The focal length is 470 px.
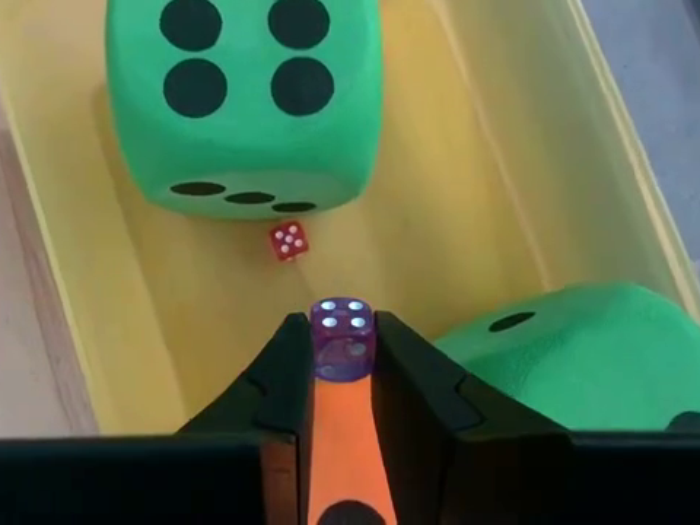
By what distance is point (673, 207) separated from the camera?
238mm

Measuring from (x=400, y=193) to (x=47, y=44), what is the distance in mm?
171

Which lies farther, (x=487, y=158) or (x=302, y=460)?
(x=487, y=158)

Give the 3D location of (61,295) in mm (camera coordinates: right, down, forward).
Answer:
(-121, 14, 189)

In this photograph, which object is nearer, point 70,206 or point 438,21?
point 70,206

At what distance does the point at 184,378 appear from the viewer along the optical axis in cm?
19.3

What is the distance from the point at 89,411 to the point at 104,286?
52 mm

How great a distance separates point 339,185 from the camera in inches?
6.07

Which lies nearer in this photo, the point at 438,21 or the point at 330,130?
the point at 330,130

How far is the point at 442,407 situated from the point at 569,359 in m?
0.081

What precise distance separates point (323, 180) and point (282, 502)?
0.358 ft

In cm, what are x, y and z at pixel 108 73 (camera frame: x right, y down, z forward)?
(-6.6, -5.1, 12.4)

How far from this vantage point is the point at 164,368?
192mm

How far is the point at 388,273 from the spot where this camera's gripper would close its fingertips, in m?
0.104

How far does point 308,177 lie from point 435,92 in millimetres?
110

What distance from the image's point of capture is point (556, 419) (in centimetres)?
13.0

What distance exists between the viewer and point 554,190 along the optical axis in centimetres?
22.8

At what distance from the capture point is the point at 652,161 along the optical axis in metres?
0.239

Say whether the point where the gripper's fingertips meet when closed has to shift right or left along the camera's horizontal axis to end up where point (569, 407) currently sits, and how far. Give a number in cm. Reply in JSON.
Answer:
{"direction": "right", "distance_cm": 5.7}

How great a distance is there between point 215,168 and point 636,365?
4.99 inches

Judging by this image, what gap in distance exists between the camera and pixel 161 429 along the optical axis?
189 millimetres

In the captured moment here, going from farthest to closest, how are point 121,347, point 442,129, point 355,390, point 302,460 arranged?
1. point 442,129
2. point 121,347
3. point 355,390
4. point 302,460

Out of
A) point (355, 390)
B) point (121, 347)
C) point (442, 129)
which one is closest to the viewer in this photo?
point (355, 390)

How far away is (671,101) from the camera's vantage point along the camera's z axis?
245mm

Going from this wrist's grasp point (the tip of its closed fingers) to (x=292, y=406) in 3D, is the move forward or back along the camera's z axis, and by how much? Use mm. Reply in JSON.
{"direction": "back", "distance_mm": 44}

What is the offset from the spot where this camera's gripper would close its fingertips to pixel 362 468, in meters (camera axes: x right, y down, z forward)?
(0.002, 0.032, 0.006)

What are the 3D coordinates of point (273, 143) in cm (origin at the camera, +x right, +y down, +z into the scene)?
(-2.1, -3.2, 12.8)
